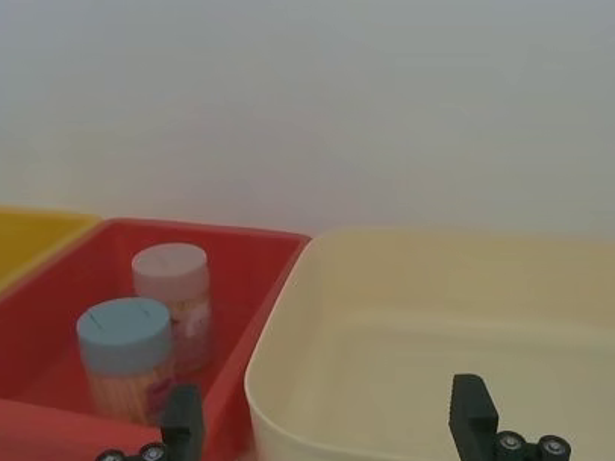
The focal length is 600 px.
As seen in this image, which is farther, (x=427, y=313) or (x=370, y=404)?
(x=427, y=313)

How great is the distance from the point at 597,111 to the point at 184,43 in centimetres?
33.6

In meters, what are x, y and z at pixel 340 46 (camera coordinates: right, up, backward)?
(0.026, 0.146, -0.483)

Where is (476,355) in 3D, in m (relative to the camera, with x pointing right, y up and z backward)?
(0.124, -0.092, -0.437)

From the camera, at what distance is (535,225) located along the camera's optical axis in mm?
500

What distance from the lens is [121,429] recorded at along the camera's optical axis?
0.853 ft

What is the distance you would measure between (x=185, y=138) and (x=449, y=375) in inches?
12.01

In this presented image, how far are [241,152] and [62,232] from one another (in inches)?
6.62

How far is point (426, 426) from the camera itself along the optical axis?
367mm

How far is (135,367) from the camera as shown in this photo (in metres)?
0.309

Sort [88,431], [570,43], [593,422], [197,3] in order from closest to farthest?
[88,431], [593,422], [570,43], [197,3]

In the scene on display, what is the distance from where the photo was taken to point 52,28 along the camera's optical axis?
53.3 cm

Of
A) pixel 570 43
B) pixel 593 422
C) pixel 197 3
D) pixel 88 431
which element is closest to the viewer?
pixel 88 431

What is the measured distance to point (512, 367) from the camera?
0.424m

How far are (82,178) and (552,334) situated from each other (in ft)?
1.457

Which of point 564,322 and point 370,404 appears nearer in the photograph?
point 370,404

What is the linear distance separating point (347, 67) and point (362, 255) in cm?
15.2

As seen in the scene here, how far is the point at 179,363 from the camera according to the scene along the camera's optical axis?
399 millimetres

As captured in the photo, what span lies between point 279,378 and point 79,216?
0.252m

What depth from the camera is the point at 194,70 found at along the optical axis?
51.7 centimetres

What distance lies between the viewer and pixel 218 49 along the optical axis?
1.660 feet

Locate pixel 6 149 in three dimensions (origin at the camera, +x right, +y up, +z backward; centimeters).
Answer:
(-29.6, 8.0, -58.7)

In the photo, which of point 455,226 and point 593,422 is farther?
point 455,226
